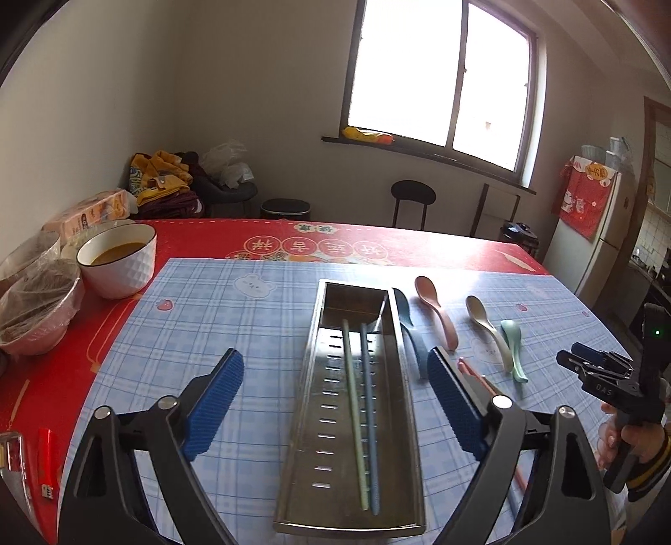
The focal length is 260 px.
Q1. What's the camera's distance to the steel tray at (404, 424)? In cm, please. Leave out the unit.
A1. 18.3

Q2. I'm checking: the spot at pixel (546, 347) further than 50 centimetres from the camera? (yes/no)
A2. No

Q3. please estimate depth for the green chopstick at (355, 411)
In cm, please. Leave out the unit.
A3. 21.9

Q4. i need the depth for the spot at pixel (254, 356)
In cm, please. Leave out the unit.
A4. 26.3

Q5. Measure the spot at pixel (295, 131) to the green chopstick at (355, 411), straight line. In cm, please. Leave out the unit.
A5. 123.7

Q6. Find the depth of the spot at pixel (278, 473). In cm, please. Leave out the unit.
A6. 15.9

